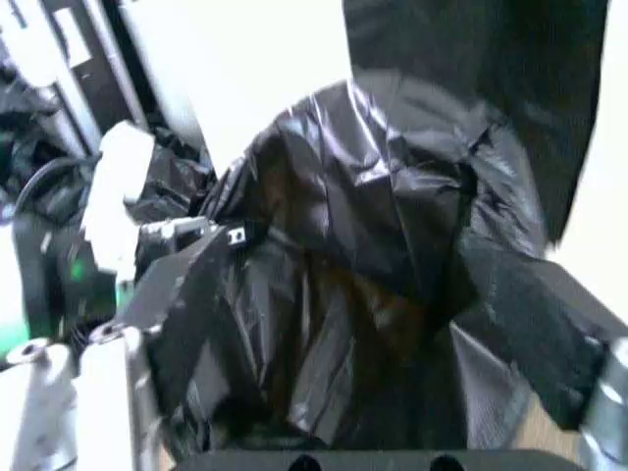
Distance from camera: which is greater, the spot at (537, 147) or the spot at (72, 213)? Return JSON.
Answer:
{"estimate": "spot at (72, 213)"}
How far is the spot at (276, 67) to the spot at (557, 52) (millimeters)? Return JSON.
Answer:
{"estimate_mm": 428}
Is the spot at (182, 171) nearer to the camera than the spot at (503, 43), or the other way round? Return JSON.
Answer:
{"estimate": "spot at (503, 43)"}
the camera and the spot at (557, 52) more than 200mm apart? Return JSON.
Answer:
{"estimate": true}
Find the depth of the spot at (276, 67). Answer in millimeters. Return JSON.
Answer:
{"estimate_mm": 593}
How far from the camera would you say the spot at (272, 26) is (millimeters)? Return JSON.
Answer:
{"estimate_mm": 560}
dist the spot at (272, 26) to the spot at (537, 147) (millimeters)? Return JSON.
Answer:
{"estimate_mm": 431}
